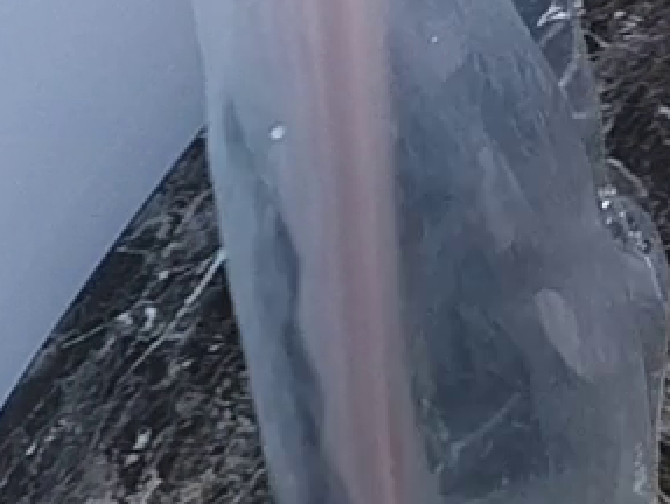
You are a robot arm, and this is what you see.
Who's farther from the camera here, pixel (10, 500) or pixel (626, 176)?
Between pixel (10, 500) and pixel (626, 176), the greater distance from the camera belongs to pixel (10, 500).
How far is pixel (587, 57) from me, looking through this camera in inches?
From the lens, pixel (587, 57) is about 20.7 in away.
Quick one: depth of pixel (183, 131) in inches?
The camera's distance to pixel (183, 131) comes out to 28.7 in.
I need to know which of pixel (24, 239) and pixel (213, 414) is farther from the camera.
Of the two, pixel (24, 239) and pixel (213, 414), the farther is pixel (24, 239).
